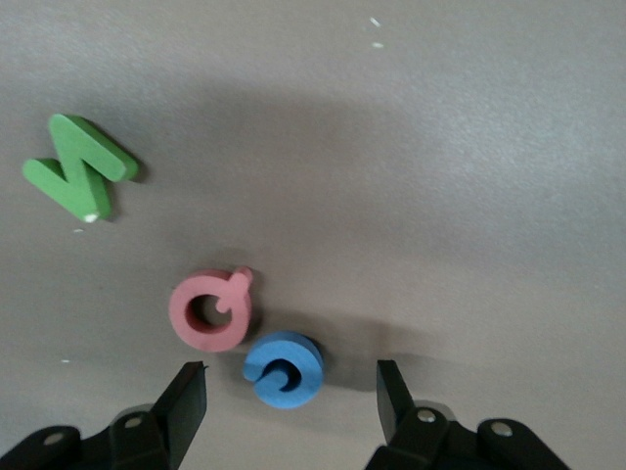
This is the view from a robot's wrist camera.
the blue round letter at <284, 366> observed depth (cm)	15
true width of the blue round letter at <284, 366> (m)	0.03
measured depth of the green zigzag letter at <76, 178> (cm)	14
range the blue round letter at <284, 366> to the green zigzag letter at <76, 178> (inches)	4
